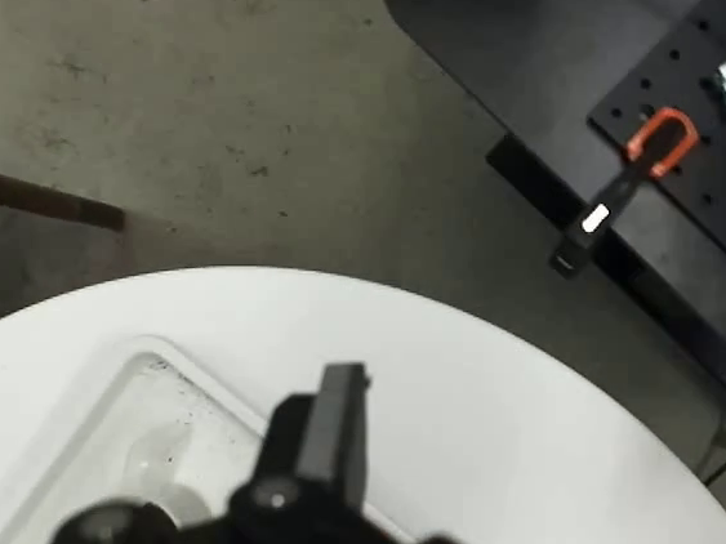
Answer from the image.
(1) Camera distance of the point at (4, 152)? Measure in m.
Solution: About 1.692 m.
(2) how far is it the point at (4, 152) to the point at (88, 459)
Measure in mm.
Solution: roughly 1082 mm
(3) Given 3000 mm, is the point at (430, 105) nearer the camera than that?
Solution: yep
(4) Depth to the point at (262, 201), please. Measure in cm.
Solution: The point at (262, 201) sits about 157.9 cm away.
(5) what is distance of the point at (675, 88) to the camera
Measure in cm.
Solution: It's roughly 59.9 cm from the lens.
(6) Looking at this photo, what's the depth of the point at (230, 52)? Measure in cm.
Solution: 162.0 cm from the camera.
